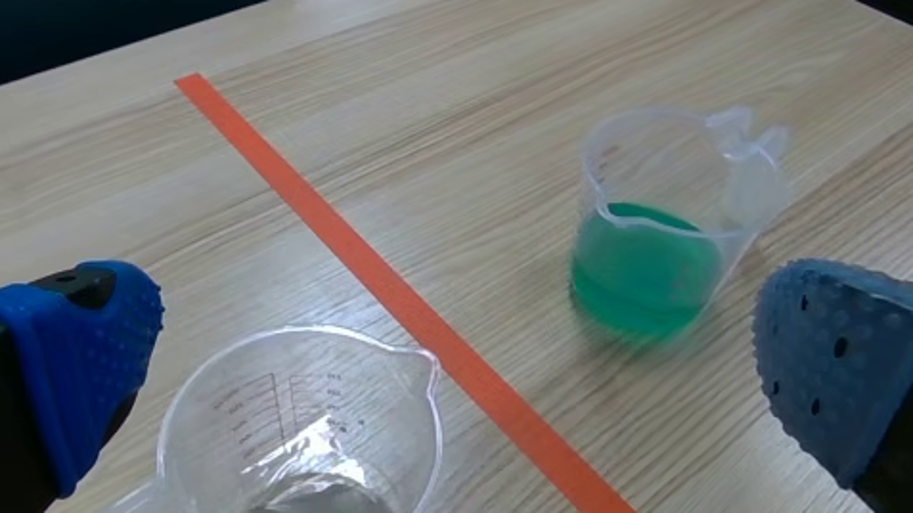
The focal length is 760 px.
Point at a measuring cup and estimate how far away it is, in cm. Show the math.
Pixel: (684, 190)
Edges: (679, 110), (679, 330)
Size in the image = 330 - 110 = 220 px
Physical size ~ 11.2 cm
Depth = focal length * physical size / size in the image = 760 * 11.2 / 220 = 38.7 cm
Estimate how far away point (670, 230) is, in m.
0.334
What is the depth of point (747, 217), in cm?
36.8
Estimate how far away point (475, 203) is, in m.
0.455
